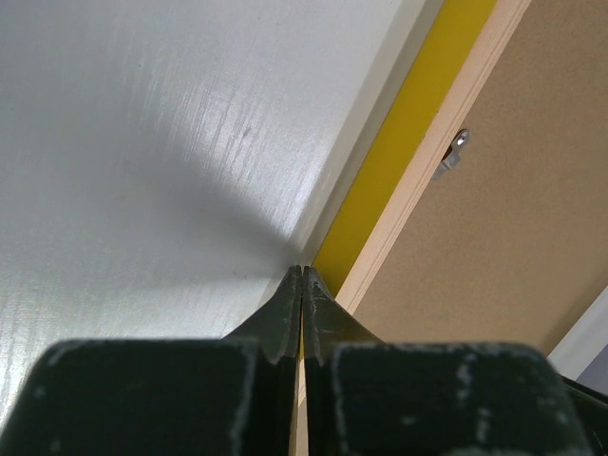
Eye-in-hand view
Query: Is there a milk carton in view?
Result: No
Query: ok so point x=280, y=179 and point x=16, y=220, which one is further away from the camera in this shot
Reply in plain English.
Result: Of the two, point x=280, y=179 and point x=16, y=220, the farther is point x=280, y=179.
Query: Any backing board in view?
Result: Yes
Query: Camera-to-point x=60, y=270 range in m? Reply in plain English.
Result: Point x=60, y=270 sits 0.104 metres from the camera.
